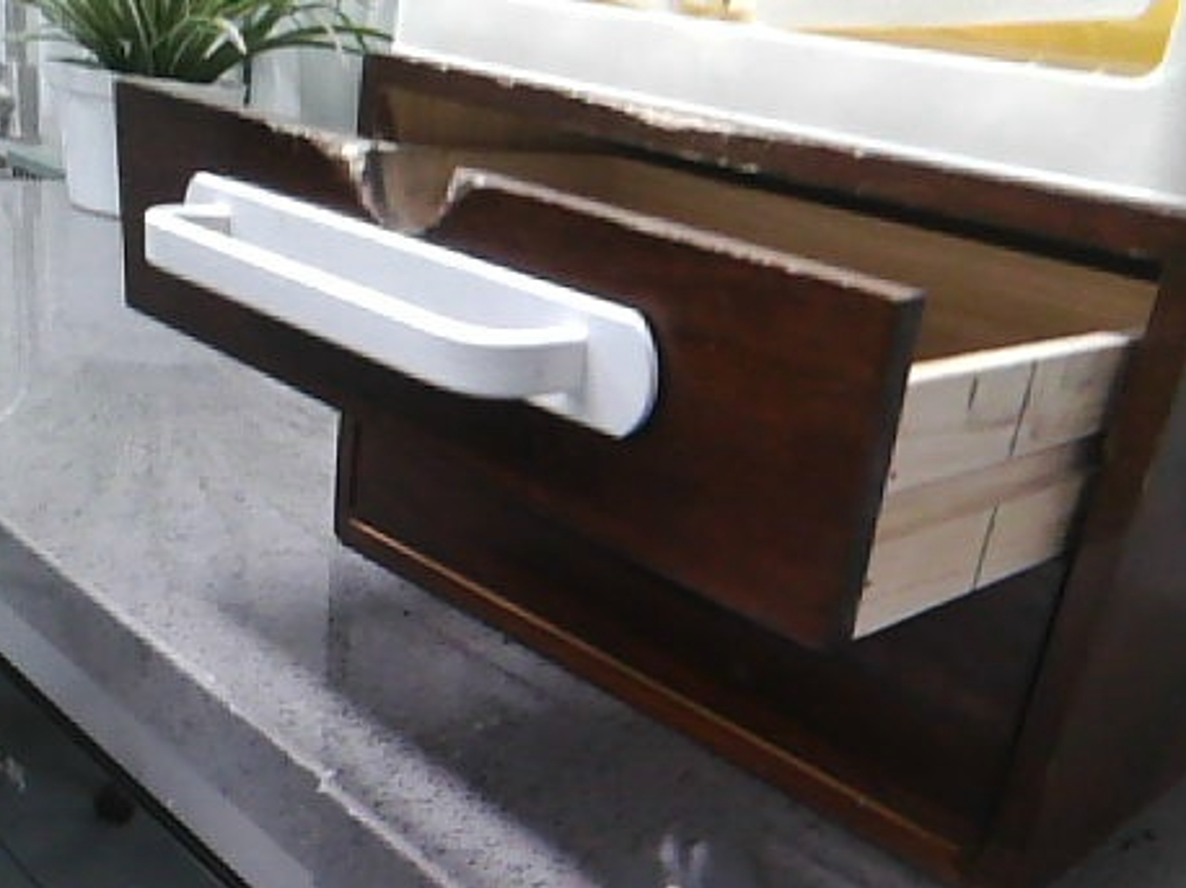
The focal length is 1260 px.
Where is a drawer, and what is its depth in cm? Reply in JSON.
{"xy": [842, 441], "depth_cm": 26.8}
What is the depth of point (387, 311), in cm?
30.2
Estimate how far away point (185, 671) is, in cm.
46.2
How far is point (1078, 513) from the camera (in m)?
0.350
